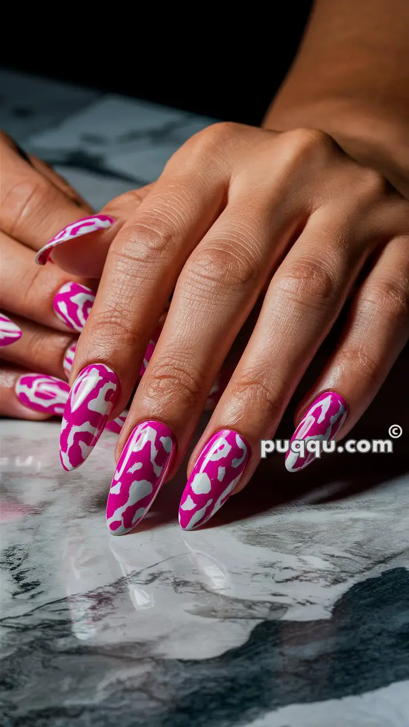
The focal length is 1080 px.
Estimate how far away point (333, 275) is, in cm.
23.4
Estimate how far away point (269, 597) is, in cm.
18.9
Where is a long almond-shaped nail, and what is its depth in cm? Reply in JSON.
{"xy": [138, 475], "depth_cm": 21.4}
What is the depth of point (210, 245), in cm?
23.4
